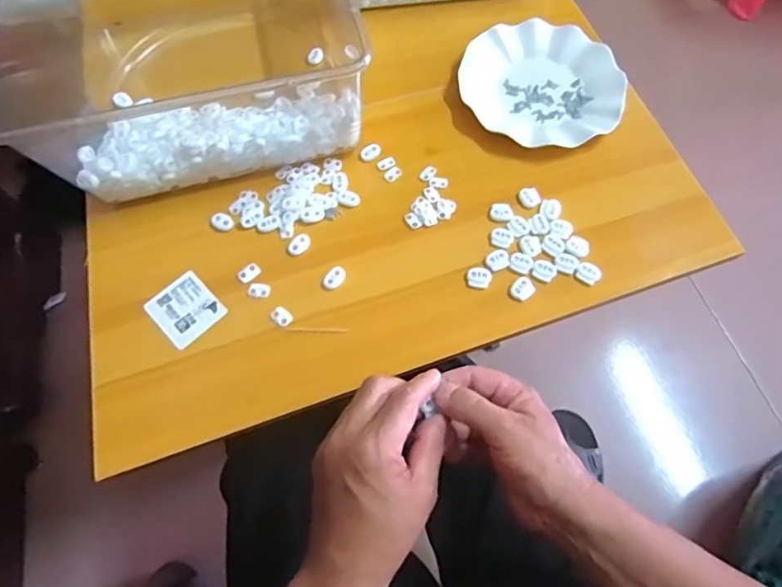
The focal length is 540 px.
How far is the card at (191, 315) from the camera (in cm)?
48.1
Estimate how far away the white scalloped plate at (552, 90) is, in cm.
61.1
